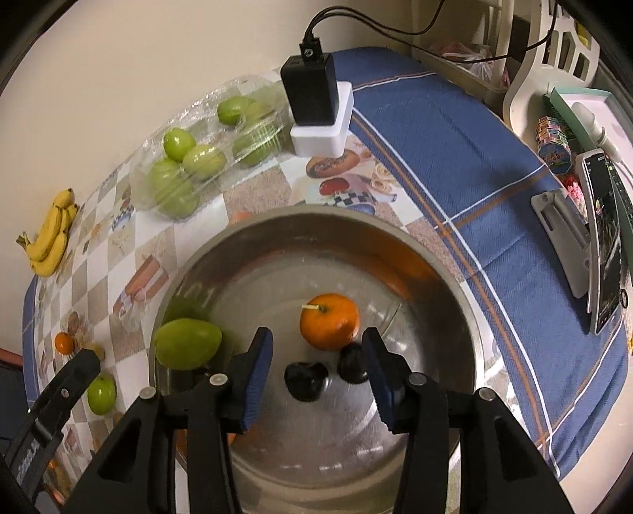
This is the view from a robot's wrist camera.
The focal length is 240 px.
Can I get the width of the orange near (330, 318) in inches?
roughly 1.4 in

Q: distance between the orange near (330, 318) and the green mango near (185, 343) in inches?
roughly 3.9 in

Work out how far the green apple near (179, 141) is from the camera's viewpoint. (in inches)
roughly 8.9 in

